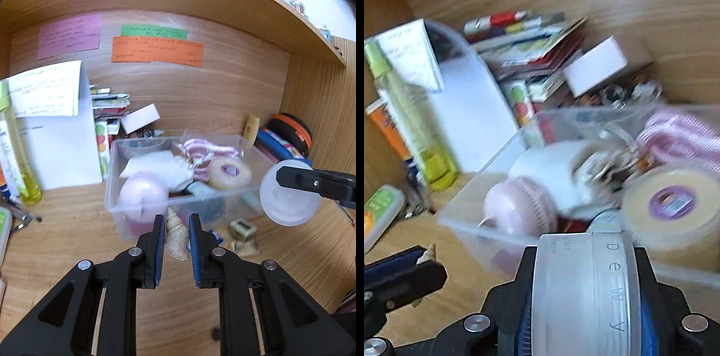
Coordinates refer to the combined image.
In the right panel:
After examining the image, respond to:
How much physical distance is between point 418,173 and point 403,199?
69mm

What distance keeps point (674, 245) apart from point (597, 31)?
0.298 metres

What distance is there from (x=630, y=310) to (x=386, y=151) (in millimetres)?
487

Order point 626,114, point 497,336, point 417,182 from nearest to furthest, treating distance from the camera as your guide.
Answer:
point 497,336 < point 626,114 < point 417,182

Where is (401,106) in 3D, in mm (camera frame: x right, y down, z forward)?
(-177, -88, 399)

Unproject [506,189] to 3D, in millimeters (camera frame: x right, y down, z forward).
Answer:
(-28, 9, 272)

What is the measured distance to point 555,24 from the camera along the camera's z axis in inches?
14.50

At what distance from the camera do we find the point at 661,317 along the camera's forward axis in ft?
0.259

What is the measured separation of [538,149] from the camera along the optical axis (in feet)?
0.962

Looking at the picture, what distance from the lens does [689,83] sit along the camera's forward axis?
0.363 m

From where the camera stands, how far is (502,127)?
38.4 centimetres

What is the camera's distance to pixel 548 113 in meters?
0.347

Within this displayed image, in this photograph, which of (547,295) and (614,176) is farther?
(614,176)

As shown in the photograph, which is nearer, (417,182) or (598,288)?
(598,288)

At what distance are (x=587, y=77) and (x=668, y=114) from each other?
0.389 ft

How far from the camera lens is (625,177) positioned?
10.11 inches

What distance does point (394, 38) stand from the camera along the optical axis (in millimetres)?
328

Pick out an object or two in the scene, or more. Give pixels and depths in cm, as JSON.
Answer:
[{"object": "frosted jar", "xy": [585, 318], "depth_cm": 8.8}]
